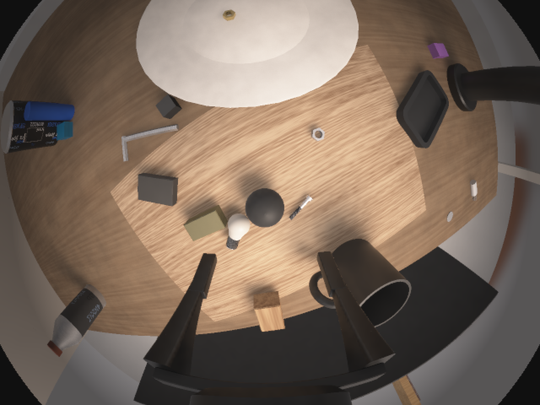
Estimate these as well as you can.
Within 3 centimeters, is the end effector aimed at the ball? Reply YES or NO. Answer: YES
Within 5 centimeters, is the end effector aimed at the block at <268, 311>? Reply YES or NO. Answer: NO
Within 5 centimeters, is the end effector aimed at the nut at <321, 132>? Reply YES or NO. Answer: NO
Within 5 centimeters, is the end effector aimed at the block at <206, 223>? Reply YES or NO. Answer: NO
